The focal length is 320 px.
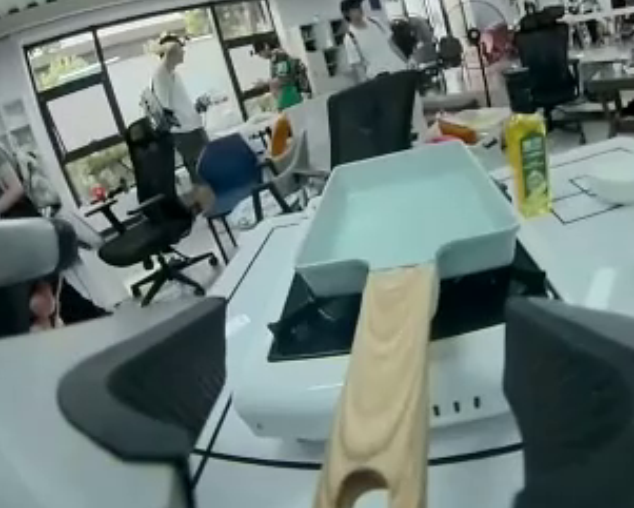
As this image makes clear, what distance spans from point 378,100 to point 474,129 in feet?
4.881

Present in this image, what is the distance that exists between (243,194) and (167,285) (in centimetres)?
90.9

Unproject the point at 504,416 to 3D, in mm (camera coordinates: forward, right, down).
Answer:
(219, 132, 130)

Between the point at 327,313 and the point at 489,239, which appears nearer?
the point at 489,239

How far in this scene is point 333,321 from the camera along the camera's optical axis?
0.842ft

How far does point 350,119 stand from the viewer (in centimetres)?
107.2

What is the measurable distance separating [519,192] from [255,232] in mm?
489

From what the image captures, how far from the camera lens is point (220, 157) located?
218.7cm

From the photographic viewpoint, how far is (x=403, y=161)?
0.344 metres

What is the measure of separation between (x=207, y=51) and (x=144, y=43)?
2.920 ft

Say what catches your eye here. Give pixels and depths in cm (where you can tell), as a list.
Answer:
- pan (411, 211)
- stove (285, 388): 22.6 cm
- handle (369, 464)

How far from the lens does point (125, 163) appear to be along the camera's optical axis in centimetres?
389.3

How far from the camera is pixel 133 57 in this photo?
11.182 feet

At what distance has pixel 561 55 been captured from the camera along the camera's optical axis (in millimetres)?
1737

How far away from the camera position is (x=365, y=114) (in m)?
1.107

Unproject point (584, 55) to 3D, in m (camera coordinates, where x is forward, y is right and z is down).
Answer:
(1.609, 2.091, -1.381)

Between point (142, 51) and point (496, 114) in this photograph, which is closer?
point (496, 114)

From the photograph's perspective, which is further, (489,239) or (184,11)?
(184,11)
